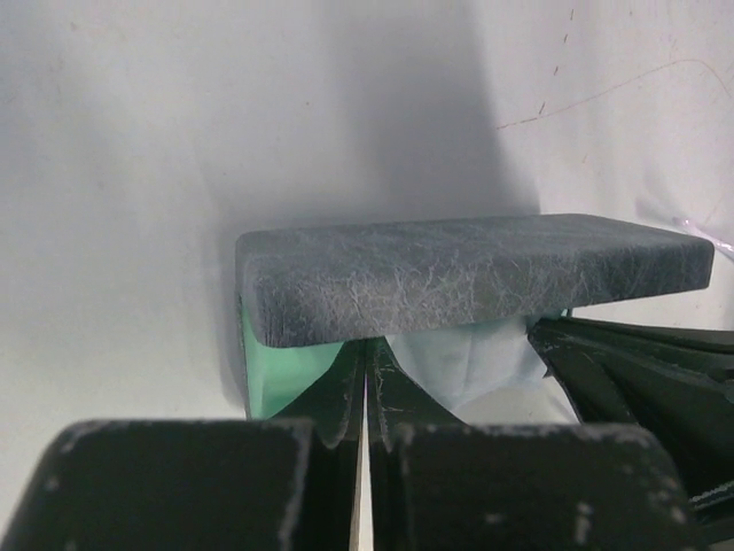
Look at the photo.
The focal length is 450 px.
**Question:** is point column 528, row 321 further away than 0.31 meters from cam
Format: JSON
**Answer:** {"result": false}

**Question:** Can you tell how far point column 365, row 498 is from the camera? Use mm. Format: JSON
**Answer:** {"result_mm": 89}

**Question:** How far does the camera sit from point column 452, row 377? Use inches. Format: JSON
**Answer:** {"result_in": 8.7}

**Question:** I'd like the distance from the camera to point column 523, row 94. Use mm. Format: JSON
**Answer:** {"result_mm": 210}

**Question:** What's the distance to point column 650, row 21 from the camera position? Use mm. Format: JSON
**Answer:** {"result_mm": 230}

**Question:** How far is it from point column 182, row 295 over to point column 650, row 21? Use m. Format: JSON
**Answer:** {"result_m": 0.265}

